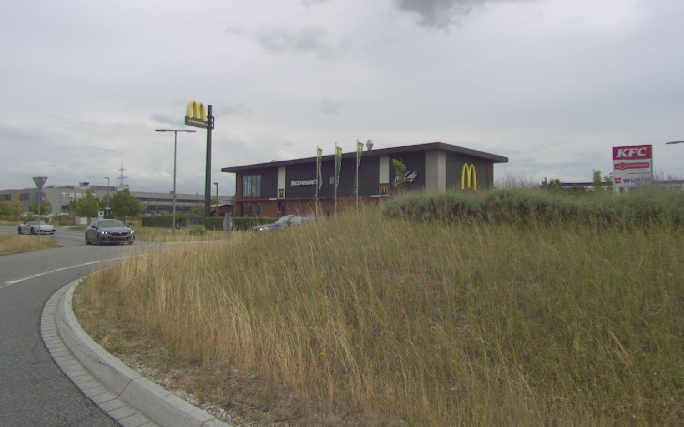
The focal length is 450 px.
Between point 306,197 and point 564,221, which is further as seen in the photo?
point 306,197

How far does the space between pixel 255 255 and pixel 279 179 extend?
58.6 metres

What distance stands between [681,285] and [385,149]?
47.3m

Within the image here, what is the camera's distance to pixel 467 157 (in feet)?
177

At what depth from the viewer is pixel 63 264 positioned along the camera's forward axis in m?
13.0

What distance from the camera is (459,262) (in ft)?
22.1

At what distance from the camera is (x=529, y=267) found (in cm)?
654

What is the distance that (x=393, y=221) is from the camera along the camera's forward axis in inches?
456

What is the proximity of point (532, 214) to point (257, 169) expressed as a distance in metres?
61.6

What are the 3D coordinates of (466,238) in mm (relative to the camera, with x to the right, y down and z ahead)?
(2301, 445, 8759)

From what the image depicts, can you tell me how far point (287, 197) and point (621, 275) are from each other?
202 feet

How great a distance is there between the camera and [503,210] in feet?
32.0

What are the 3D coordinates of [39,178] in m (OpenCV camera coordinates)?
(-15.90, -1.80, 22.49)

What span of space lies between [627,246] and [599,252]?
472 mm

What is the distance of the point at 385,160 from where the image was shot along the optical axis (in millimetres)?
54085

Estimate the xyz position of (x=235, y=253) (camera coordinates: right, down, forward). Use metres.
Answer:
(-2.58, 0.93, 10.83)

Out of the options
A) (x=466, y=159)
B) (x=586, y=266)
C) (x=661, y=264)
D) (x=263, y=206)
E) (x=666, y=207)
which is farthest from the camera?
(x=263, y=206)

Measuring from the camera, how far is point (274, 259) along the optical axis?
27.0 feet

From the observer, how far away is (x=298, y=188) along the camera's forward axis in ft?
209

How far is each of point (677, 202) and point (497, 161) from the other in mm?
52118

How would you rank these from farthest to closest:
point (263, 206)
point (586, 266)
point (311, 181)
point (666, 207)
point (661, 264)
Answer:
point (263, 206) > point (311, 181) > point (666, 207) > point (586, 266) > point (661, 264)

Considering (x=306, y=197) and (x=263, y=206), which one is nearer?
(x=306, y=197)

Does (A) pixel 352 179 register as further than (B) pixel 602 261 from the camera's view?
Yes
